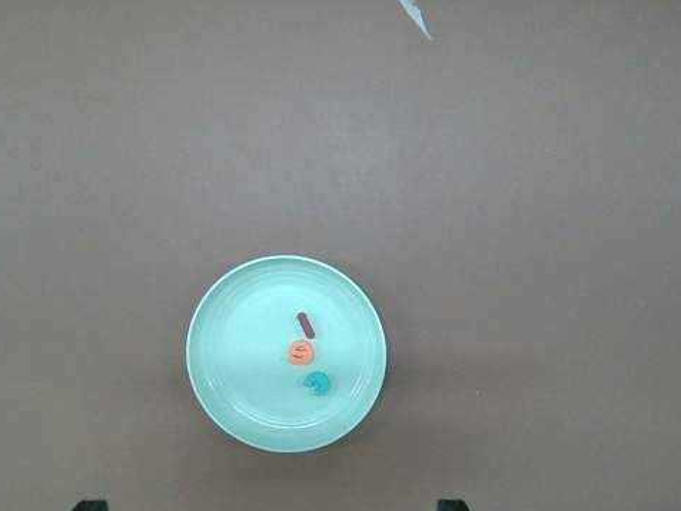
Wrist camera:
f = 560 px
10 cm wide hole, the green plate pass or not
Answer yes or no.
Answer: No
At what distance from the camera does the green plate appear?
Answer: 56.8 cm
